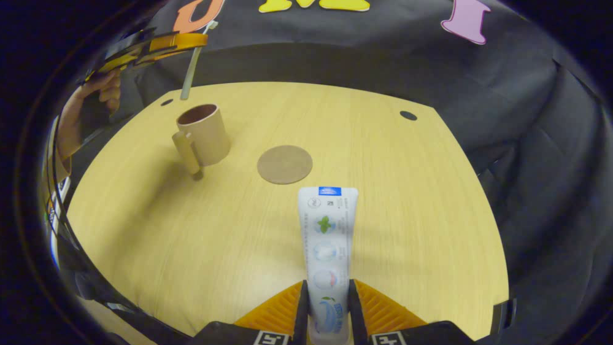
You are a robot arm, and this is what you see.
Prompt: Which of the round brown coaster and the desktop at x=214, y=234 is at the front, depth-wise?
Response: desktop

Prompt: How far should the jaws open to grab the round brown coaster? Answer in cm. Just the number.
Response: 9.6

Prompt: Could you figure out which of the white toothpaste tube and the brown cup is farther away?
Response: brown cup

